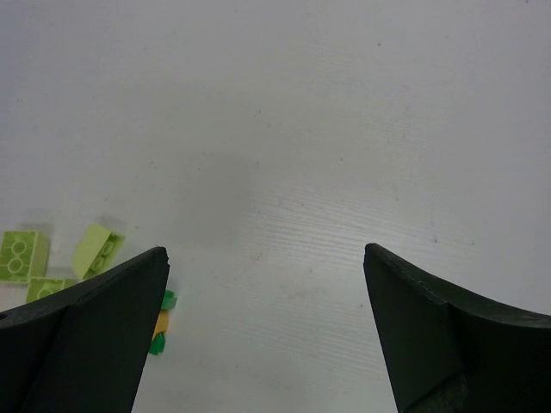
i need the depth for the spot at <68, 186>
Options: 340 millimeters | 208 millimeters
340 millimeters
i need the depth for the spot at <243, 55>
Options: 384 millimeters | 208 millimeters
384 millimeters
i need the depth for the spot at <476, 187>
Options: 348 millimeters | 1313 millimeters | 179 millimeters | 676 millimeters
348 millimeters
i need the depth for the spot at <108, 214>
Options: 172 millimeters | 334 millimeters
334 millimeters
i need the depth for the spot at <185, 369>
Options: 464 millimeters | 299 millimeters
299 millimeters
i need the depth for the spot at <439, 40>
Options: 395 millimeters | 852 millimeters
395 millimeters
